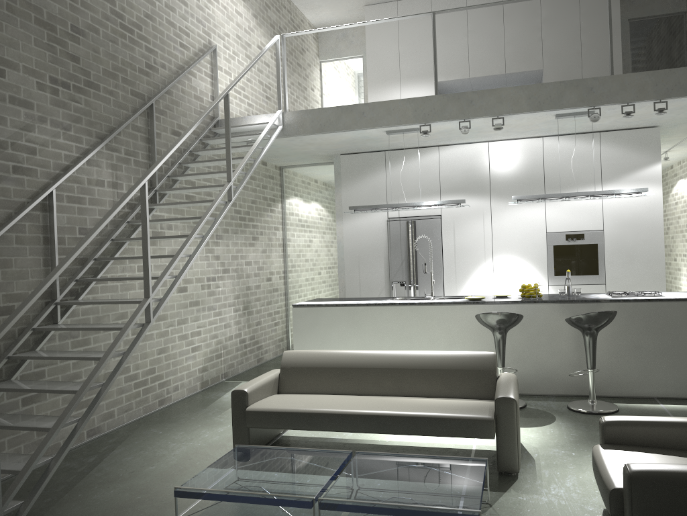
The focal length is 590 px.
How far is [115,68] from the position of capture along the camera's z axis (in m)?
5.66

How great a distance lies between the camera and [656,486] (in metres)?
2.52

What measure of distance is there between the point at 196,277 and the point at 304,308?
4.38 feet

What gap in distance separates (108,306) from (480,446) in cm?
347

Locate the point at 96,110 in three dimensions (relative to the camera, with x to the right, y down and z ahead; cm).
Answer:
(-223, -133, 539)

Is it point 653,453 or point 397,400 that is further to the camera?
point 397,400

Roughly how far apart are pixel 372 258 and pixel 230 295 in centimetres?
209

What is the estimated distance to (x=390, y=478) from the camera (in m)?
3.33

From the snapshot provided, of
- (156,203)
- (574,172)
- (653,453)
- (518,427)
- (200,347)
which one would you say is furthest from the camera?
(574,172)

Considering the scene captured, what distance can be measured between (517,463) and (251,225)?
5.49 metres

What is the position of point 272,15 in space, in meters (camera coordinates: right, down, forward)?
(-1.14, -3.87, 9.51)

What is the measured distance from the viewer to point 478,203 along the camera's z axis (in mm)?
8115

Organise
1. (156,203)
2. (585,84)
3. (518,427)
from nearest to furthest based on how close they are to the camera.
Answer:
1. (518,427)
2. (156,203)
3. (585,84)

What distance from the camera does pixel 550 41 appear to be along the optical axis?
984 cm

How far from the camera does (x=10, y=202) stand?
14.5ft

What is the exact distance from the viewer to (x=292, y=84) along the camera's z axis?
1031 cm

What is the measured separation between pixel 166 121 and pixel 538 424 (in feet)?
15.9

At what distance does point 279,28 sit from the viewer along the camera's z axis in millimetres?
9793

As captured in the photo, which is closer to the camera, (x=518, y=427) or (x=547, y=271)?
(x=518, y=427)

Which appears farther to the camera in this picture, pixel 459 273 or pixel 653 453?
pixel 459 273

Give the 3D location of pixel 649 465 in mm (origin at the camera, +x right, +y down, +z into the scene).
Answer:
(1335, 907, 2599)

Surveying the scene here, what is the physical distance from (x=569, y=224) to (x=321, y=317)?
3551 millimetres

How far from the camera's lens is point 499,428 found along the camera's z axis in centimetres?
396
